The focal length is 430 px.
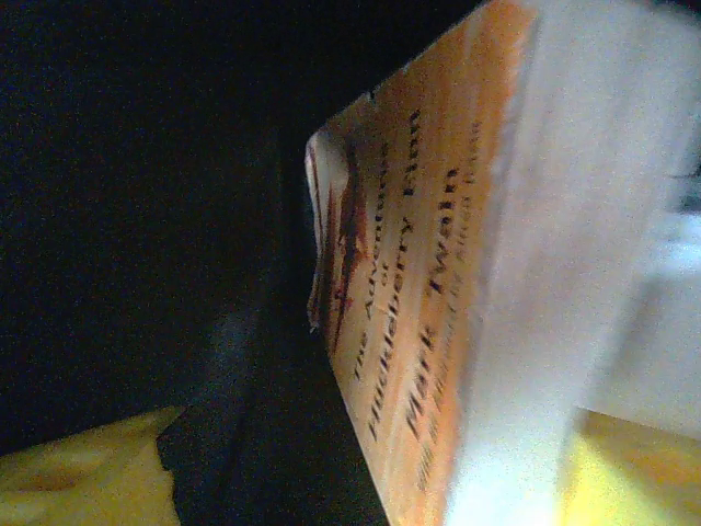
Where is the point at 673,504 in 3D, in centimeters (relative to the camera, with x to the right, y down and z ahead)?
(4.1, 3.0, 5.4)

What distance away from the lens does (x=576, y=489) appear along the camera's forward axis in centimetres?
7.2

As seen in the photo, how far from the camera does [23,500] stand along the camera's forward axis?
5.8 centimetres

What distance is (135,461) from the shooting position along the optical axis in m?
0.069

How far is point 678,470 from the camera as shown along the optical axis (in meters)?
0.066

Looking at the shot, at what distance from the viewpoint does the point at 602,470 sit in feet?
0.210

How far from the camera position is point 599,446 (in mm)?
69

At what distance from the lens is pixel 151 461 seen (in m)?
0.074

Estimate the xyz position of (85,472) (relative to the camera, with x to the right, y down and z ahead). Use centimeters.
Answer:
(-4.3, 3.3, 7.0)

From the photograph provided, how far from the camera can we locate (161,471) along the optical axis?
78mm

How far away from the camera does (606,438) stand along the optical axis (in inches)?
2.79
